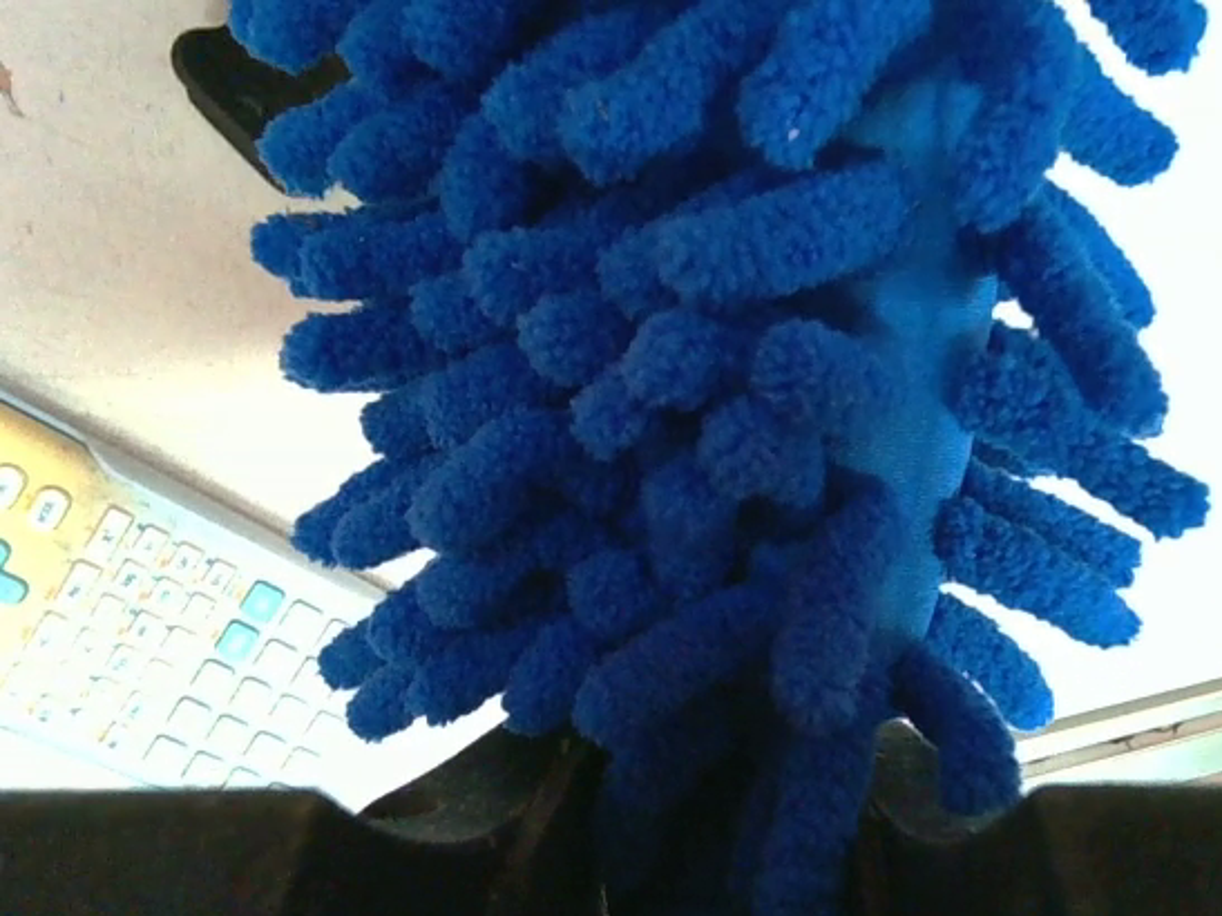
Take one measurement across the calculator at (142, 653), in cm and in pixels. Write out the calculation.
True size: about 7.9 cm
Edge pixels: (89, 760), (217, 504)
Size in the image = sqrt((217 - 89)^2 + (760 - 504)^2) = 286 px
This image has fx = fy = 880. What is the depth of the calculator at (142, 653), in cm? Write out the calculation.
Distance from the camera = focal length * true size / size in the image = 880 * 7.9 / 286 = 24.3 cm
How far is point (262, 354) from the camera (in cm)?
22.5
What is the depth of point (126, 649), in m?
0.225
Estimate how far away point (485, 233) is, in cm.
8.5
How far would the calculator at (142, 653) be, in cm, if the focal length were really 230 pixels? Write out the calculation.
Distance from the camera = focal length * true size / size in the image = 230 * 7.9 / 286 = 6.4 cm
